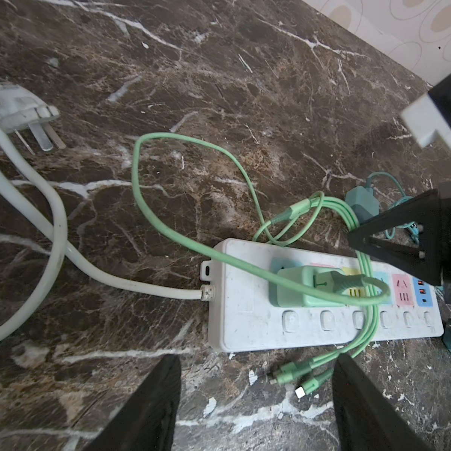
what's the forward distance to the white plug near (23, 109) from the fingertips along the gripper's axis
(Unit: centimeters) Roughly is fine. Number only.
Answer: 10
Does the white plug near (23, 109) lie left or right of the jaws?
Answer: left
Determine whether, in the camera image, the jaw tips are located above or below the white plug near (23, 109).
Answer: below
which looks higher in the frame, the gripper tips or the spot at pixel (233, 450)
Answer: the gripper tips
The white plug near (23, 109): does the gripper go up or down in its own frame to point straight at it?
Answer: up
